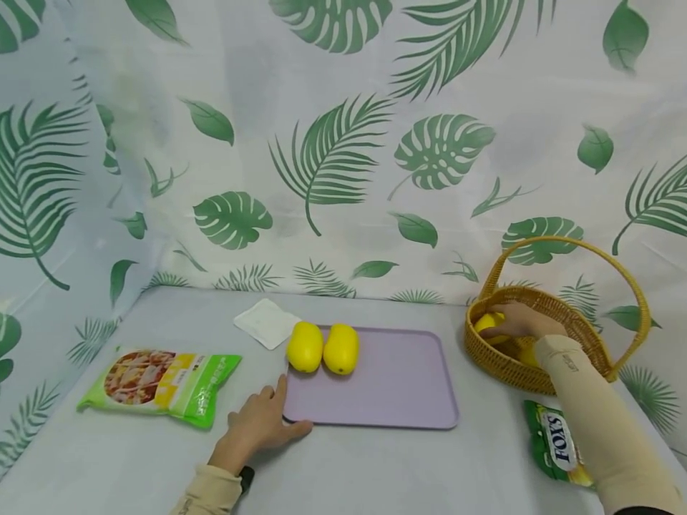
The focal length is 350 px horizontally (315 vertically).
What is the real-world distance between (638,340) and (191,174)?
2.509 feet

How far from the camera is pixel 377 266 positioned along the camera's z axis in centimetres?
74.0

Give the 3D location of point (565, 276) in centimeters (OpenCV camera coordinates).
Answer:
(47.3, 4.4, 73.1)

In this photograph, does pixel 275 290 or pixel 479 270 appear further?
pixel 275 290

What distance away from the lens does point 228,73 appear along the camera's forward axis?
491 mm

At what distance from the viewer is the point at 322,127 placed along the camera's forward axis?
0.528m

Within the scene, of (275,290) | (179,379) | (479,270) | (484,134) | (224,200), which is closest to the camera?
(484,134)

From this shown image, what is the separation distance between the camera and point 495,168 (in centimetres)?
55.8

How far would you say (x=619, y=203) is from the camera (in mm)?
581

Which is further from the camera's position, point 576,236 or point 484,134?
point 576,236

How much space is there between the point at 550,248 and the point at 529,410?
1.076 ft

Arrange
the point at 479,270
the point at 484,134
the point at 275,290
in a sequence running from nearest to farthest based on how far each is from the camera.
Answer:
the point at 484,134 < the point at 479,270 < the point at 275,290

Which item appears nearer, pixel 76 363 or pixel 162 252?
pixel 76 363

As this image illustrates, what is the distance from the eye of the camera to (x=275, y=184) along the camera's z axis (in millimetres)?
615

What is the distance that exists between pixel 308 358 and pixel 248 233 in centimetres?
29.7

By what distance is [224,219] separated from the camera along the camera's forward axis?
0.669 meters

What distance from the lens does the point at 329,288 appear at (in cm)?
80.5

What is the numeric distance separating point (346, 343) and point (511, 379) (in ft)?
1.013

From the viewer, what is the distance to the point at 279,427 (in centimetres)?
49.2

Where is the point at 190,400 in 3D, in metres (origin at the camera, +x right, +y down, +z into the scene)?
(-0.248, 0.258, 0.564)

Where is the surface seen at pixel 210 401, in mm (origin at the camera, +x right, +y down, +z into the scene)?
(-218, 263, 571)

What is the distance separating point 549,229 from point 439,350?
327 millimetres

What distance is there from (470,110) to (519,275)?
0.418m
